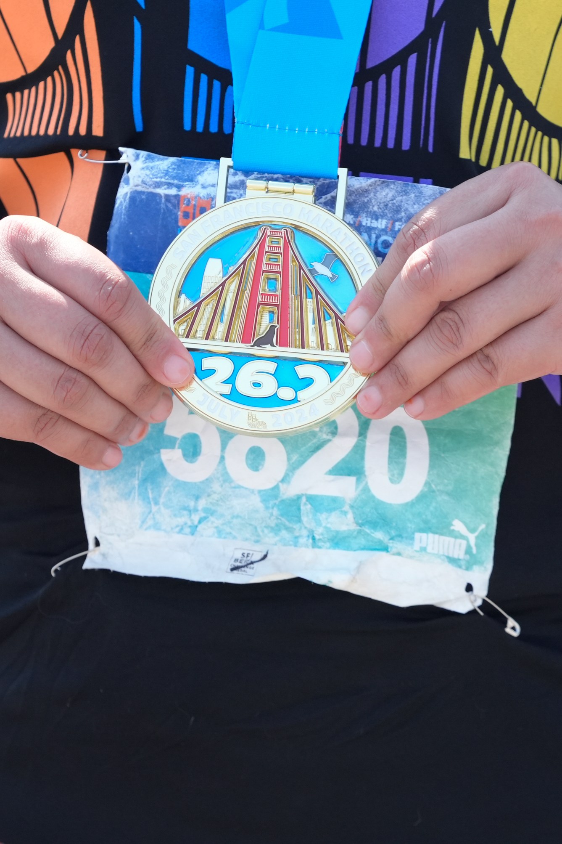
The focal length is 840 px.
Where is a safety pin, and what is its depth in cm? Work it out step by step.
Pixel: (510, 621)
Endpoints: (467, 590), (520, 632)
Apparent size = √((520 - 467)² + (632 - 590)²) = 68 px
Actual size ≈ 3.0 cm
Distance from the camera = focal length · actual size / apparent size = 840 · 3.0 / 68 = 37.1 cm
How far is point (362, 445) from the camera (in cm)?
37.9
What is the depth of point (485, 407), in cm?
37.8
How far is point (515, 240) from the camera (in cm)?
31.9
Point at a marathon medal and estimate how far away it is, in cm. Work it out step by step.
Pixel: (265, 309)
Endpoints: (263, 182), (268, 433)
Apparent size = √((268 - 263)² + (433 - 182)²) = 251 px
Actual size ≈ 10.7 cm
Distance from the camera = focal length · actual size / apparent size = 840 · 10.7 / 251 = 35.8 cm
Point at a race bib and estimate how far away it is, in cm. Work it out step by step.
Pixel: (303, 480)
Endpoints: (108, 240), (455, 609)
Apparent size = √((455 - 108)² + (609 - 240)²) = 507 px
Actual size ≈ 22.6 cm
Distance from the camera = focal length · actual size / apparent size = 840 · 22.6 / 507 = 37.4 cm
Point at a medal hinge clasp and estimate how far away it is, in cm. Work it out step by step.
Pixel: (281, 188)
Endpoints: (217, 181), (344, 193)
Apparent size = √((344 - 217)² + (193 - 181)²) = 128 px
Actual size ≈ 5.7 cm
Distance from the camera = focal length · actual size / apparent size = 840 · 5.7 / 128 = 37.4 cm
